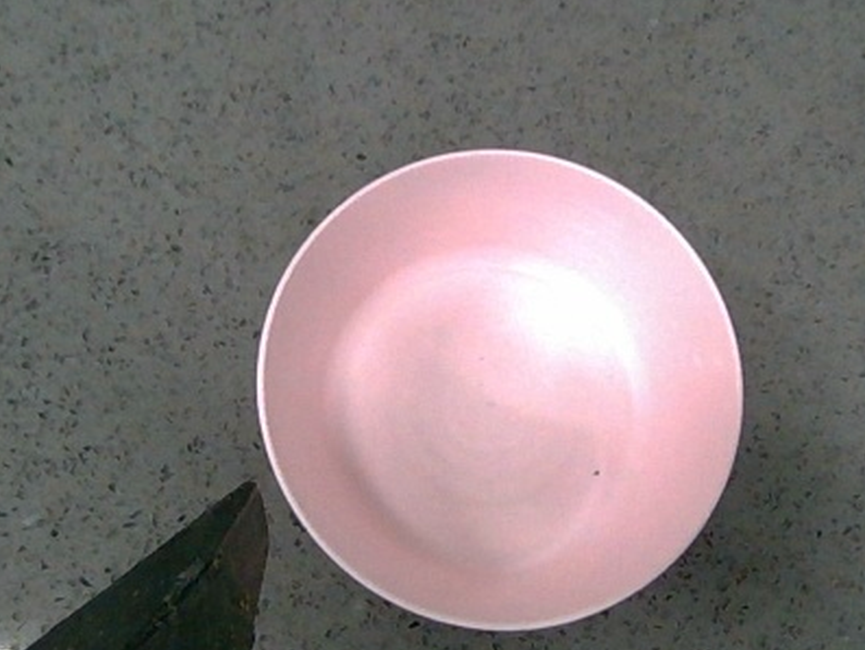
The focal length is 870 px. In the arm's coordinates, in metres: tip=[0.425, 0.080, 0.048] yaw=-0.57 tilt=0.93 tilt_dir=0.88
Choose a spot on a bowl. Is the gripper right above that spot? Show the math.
Bowl: at (493, 389)
Spot straight below the gripper: (487, 593)
Gap right in the image: about 0.003 m
Gap up in the image: about 0.060 m
Image right, in the arm's axes = (cos(yaw), sin(yaw)) = (cos(-0.57), sin(-0.57)) = (0.842, -0.540)
Image up, in the arm's axes = (-sin(yaw), cos(yaw)) = (0.540, 0.842)
Move = gap right * image right + gap up * image up = 0.003 * (0.842, -0.540) + 0.060 * (0.540, 0.842) = (0.035, 0.049) m
Goal = tip + move = (0.425, 0.080) + (0.035, 0.049) = (0.460, 0.129) m
Length of the move = sqrt(0.035^2 + 0.049^2) = 0.060 m
Lined up (within 0.02 m)? 0.060 >= 0.02, so no
